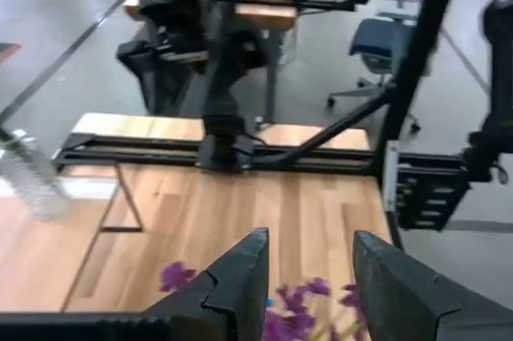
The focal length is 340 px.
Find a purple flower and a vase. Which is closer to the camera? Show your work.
Purple flower: pixel (176, 275), depth ≈ 60.7 cm
Vase: pixel (22, 165), depth ≈ 43.6 cm
Depths: 43.6 < 60.7
Closer: vase
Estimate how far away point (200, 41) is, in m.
0.41
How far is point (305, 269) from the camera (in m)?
0.63
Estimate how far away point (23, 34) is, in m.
2.96
